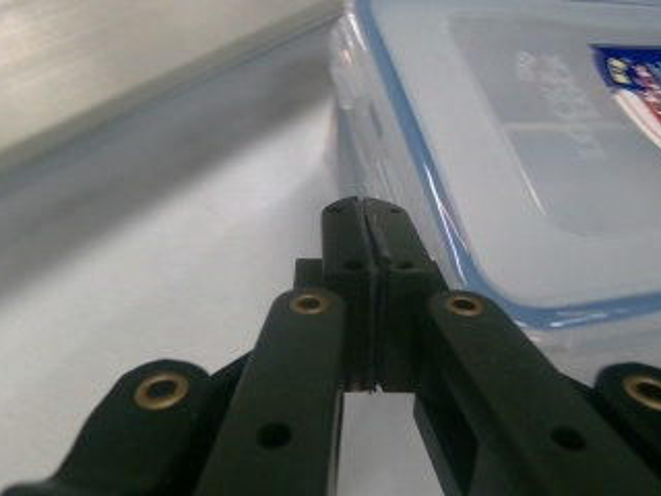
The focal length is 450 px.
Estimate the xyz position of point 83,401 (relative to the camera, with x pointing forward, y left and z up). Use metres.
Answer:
(0.126, 0.070, -0.043)

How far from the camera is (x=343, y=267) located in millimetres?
88

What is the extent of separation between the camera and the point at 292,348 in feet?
0.223

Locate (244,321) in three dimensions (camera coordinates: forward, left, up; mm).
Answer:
(146, 28, -24)

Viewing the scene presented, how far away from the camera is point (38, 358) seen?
0.424 feet

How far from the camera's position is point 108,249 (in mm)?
150

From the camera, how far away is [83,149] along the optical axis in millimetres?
169

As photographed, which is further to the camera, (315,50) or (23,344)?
(315,50)

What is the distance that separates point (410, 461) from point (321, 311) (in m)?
0.081

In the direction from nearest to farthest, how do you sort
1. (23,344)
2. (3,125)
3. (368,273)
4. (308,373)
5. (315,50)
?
(308,373)
(368,273)
(23,344)
(3,125)
(315,50)

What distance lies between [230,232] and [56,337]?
6.3 centimetres

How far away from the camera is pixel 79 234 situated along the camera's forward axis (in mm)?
151

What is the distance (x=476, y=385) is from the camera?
6.0 centimetres

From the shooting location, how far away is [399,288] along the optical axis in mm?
86

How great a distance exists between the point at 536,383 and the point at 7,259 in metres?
0.155

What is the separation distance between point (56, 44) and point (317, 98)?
0.350ft

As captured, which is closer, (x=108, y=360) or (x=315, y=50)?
(x=108, y=360)

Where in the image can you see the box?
[552, 164]
